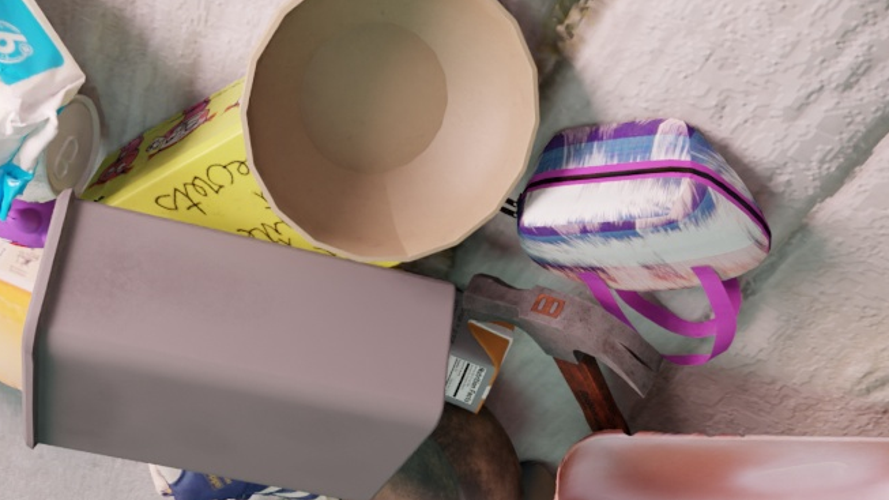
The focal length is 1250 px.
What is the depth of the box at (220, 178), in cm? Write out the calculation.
Edges: (239, 80), (327, 253)
Real size ≈ 11.8 cm
Size in the image = √((327 - 239)² + (253 - 80)²) = 194 px
Depth = focal length × real size / size in the image = 1250 × 11.8 / 194 = 76.0 cm
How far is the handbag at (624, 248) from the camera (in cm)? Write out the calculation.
Edges: (540, 154), (741, 302)
Real size ≈ 14.1 cm
Size in the image = √((741 - 540)² + (302 - 154)²) = 250 px
Depth = focal length × real size / size in the image = 1250 × 14.1 / 250 = 70.5 cm
